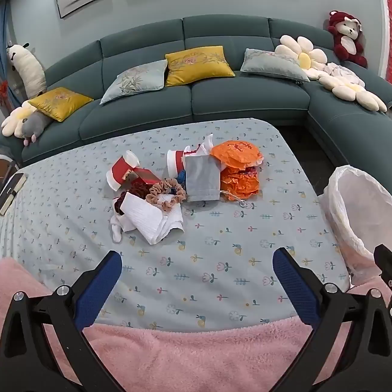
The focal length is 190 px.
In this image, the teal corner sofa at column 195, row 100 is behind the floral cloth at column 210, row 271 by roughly 60.5 cm.
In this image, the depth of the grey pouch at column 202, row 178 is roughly 36.9 cm.
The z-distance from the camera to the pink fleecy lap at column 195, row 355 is 19.0 cm.
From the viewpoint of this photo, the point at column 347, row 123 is 59.9 cm away.
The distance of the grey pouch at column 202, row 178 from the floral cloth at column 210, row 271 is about 18.0 cm.
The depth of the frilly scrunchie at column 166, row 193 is 39.5 cm.
